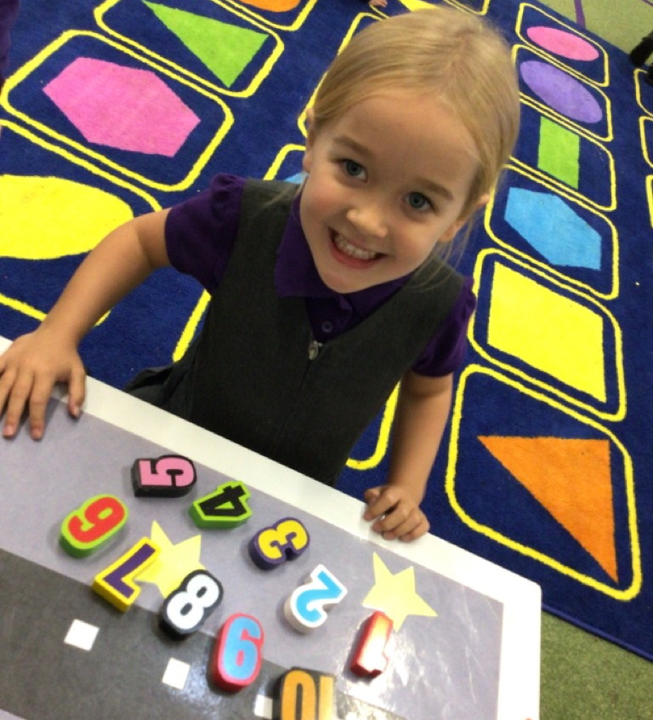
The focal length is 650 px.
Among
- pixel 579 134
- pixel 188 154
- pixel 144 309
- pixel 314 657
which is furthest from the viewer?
pixel 579 134

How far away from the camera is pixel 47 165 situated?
1190 mm

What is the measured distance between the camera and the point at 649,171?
204cm

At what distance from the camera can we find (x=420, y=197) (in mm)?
474

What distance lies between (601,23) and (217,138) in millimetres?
2053

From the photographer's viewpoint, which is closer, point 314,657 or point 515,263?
point 314,657

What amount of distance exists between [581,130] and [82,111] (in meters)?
1.49

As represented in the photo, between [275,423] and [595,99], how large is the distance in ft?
6.59

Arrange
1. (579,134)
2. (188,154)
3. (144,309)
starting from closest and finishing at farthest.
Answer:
1. (144,309)
2. (188,154)
3. (579,134)

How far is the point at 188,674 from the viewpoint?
1.32 feet

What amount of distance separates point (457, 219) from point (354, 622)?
32cm

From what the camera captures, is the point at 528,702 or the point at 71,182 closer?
the point at 528,702

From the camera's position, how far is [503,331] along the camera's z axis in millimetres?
1421

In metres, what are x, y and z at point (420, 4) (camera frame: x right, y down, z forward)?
(0.30, -1.14, 2.08)

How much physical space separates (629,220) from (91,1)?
59.3 inches

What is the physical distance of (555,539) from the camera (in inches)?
46.4

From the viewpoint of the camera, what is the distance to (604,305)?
1.60m

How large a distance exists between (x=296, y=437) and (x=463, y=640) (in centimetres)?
27

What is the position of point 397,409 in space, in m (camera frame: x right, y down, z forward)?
(0.08, 0.06, 0.74)

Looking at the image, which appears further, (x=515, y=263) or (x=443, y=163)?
(x=515, y=263)

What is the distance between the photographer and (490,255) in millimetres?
1538

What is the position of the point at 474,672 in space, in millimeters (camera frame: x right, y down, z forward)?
(110, 234, 487)

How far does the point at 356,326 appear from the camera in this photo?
2.01ft
